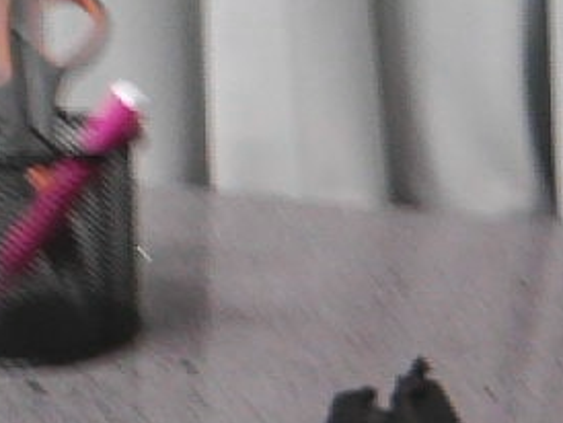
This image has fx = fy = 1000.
- Estimate how far from the lens the point at column 529, row 27 is. Report lengths in inches.
- 25.9 in
- Can you estimate how far the point at column 280, row 3 is from the point at column 48, row 233? Report lengths in inches.
- 11.6 in
- Looking at this photo, what's the depth of the point at column 512, row 5? Report lengths in inches.
- 25.7 in
- The point at column 280, row 3: less than 19 in from camera?
- no
- Does the point at column 231, row 212 lie beyond 60 in of the camera?
- no
- Distance between the point at column 496, row 181 and the point at column 512, row 5 please
Report lengths in inches.
- 4.9 in
- Find which of the point at column 48, row 233 and the point at column 496, row 181 lies farther from the camera.
- the point at column 496, row 181
- Camera distance of the point at column 354, row 181? Report lengths in inches.
- 27.5 in
